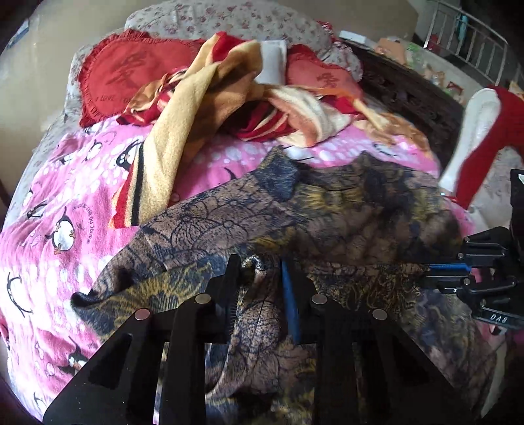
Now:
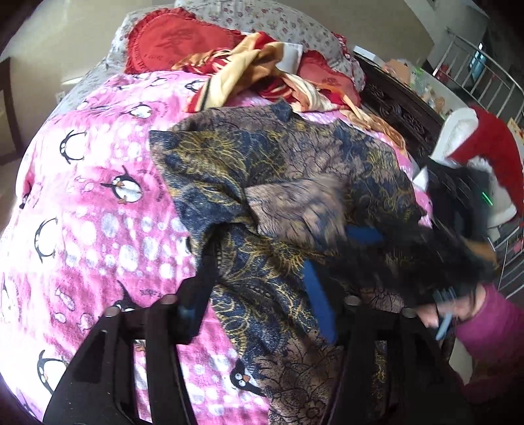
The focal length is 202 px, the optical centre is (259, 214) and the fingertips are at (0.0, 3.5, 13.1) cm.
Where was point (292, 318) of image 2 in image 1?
out of view
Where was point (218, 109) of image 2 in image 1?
[157, 228]
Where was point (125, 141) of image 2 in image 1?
[57, 300]
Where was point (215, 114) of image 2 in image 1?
[153, 245]
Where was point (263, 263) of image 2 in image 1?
out of view
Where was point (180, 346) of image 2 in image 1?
out of view
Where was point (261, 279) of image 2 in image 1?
out of view
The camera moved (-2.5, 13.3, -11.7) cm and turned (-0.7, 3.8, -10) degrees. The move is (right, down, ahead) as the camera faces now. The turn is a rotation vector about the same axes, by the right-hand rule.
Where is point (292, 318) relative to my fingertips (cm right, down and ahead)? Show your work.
In image 1: out of view, so can't triangulate
Depth ≈ 17.4 cm
Right of the camera ≈ 3.2 cm
Down from the camera ≈ 10.1 cm
Offset = (right, down, depth) - fingertips = (3.2, 10.1, 17.4) - (0.0, 3.5, 13.1) = (3.2, 6.6, 4.3) cm
Between the fingers? no
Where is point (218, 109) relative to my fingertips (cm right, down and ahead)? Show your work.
In image 1: (157, 228)
Lens distortion: too large to triangulate
Depth ≈ 23.5 cm
Right of the camera ≈ -5.3 cm
Down from the camera ≈ -13.7 cm
Offset = (right, down, depth) - fingertips = (-5.3, -13.7, 23.5) - (0.0, 3.5, 13.1) = (-5.3, -17.2, 10.4) cm
Between the fingers? no
